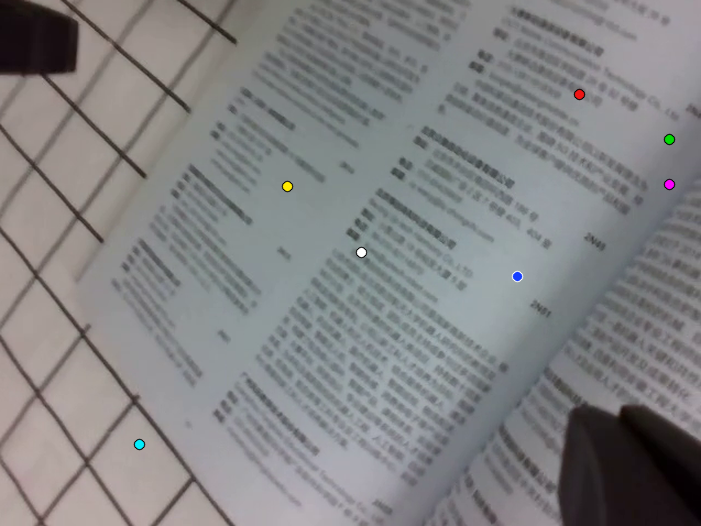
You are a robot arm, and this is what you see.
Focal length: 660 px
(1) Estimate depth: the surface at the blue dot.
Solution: 24.4 centimetres.
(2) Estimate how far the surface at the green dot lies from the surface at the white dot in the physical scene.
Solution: 12.0 centimetres.
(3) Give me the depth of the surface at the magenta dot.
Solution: 23.1 centimetres.
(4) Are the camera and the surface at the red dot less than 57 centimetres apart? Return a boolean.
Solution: True
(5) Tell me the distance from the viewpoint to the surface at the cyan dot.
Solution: 30.6 centimetres.
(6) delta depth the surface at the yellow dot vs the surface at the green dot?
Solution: 6.3 centimetres.
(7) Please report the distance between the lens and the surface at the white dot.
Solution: 27.3 centimetres.
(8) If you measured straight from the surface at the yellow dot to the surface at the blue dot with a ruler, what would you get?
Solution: 11.1 centimetres.
